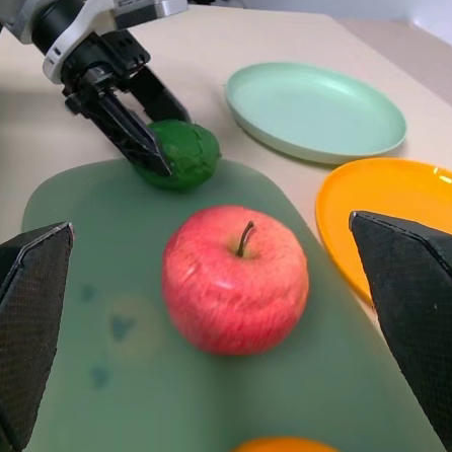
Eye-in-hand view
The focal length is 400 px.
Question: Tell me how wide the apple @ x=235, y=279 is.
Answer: 7.1 centimeters

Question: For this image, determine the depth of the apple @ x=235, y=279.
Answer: 18.1 centimeters

